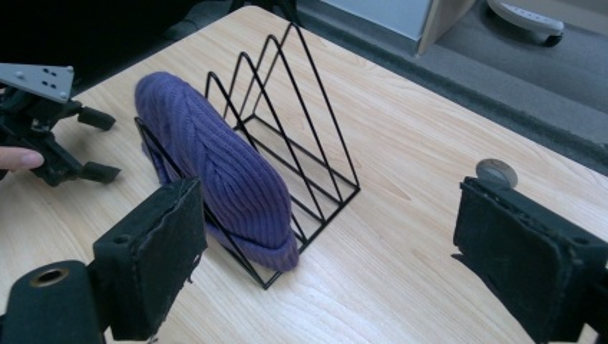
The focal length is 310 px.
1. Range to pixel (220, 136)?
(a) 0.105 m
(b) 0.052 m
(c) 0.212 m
(c) 0.212 m
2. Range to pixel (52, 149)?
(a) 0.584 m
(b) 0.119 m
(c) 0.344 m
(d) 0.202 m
(c) 0.344 m
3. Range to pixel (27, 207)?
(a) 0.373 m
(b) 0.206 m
(a) 0.373 m
